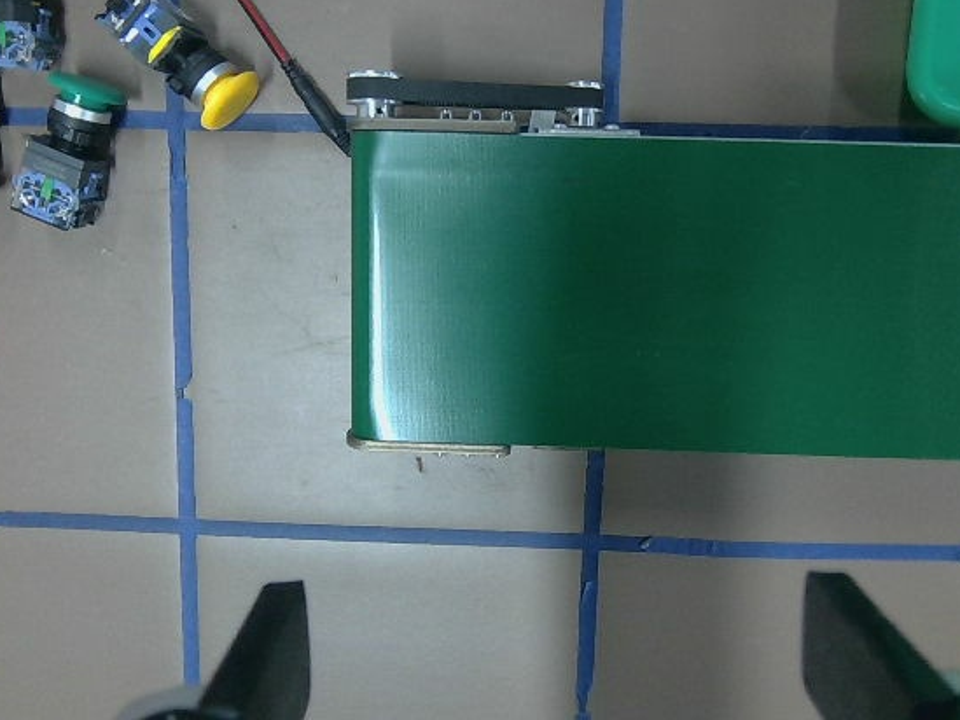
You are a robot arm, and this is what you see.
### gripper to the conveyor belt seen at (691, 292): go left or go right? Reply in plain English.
Relative to my fingers, the conveyor belt seen at (691, 292) is on my right.

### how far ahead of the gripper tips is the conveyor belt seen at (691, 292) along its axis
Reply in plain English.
Measured along the approach axis, the fingertips are short of the conveyor belt seen at (691, 292) by 224 mm.

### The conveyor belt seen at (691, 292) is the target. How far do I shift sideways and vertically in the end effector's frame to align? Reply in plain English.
In the end effector's frame, pointing the fingers straight at the conveyor belt seen at (691, 292) calls for a shift of 82 mm right and 38 mm up.

